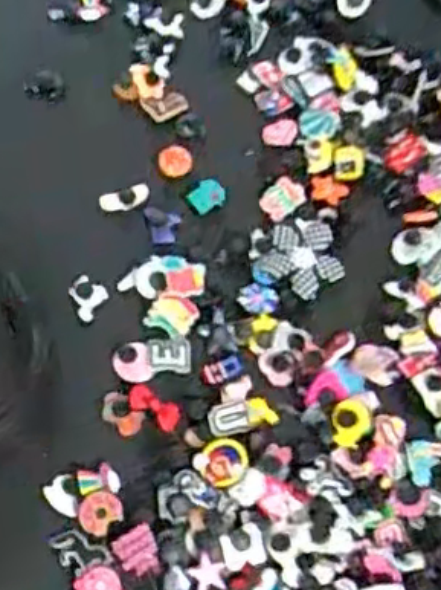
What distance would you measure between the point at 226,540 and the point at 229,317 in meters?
0.144

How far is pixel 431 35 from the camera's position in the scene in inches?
26.94

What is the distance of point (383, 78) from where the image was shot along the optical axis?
644 millimetres

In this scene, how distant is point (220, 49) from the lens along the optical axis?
2.192 ft

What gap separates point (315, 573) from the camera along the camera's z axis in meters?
0.476

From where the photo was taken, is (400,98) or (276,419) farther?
(400,98)

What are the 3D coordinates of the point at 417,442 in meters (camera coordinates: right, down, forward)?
(0.118, 0.088, 0.523)

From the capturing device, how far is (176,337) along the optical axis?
551 millimetres

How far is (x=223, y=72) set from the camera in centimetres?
65.7

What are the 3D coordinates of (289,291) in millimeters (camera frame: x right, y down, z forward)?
(43, -1, 566)

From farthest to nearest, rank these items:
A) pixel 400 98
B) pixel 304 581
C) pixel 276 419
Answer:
pixel 400 98 → pixel 276 419 → pixel 304 581

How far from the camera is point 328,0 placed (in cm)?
68.6

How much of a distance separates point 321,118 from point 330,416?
220 millimetres

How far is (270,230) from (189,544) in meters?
0.216

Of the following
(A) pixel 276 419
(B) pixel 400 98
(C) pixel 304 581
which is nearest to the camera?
(C) pixel 304 581

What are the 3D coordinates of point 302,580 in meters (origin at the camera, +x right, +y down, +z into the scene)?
(0.046, 0.158, 0.475)

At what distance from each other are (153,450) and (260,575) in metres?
0.097

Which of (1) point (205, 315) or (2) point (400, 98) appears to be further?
(2) point (400, 98)

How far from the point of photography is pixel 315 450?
0.520 meters

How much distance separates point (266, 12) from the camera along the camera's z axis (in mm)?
684

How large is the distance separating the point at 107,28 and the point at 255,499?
364 mm

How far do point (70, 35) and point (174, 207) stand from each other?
0.165m
